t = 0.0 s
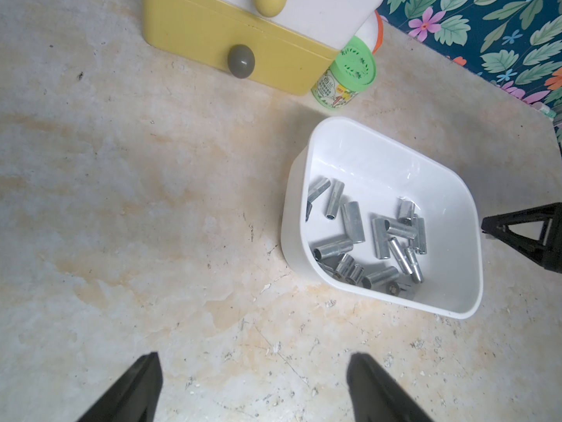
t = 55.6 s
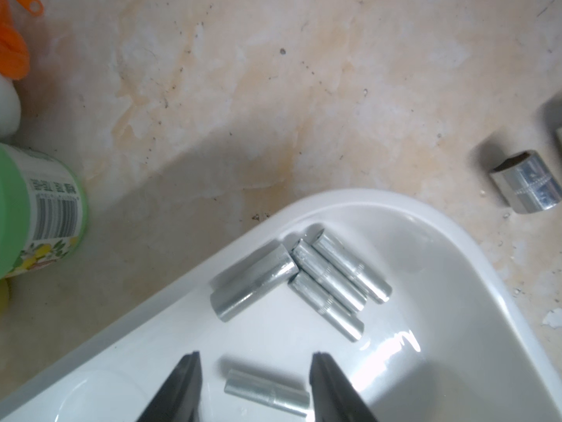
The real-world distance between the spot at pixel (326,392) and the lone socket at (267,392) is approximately 8.5 centimeters.
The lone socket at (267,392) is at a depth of 14.6 centimeters.
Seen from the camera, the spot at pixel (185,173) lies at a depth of 15.1 centimeters.
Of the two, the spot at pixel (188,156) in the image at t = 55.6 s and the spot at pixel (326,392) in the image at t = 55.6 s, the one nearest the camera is the spot at pixel (326,392) in the image at t = 55.6 s.
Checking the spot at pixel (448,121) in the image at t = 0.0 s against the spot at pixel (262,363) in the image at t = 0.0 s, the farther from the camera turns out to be the spot at pixel (448,121) in the image at t = 0.0 s.
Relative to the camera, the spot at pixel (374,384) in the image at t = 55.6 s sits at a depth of 15.2 centimeters.
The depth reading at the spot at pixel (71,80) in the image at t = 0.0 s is 22.9 centimeters.
